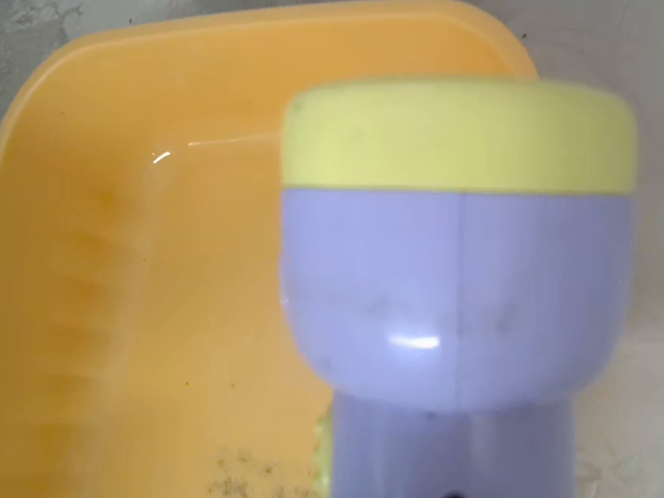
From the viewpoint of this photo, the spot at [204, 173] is 13 in away.
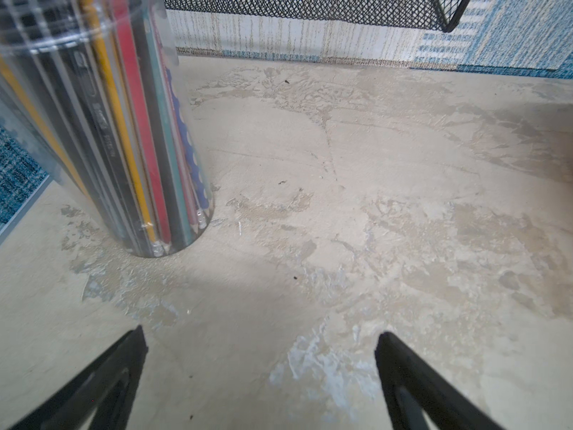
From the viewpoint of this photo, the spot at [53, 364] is 5 in away.
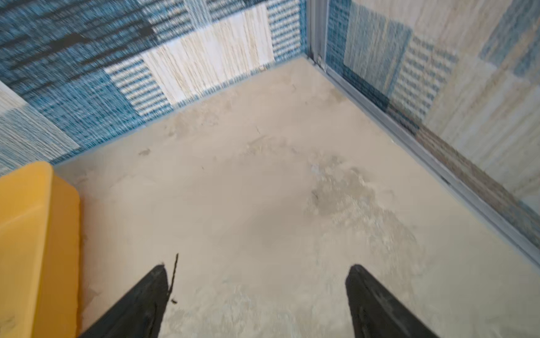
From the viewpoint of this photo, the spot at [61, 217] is 11 in away.
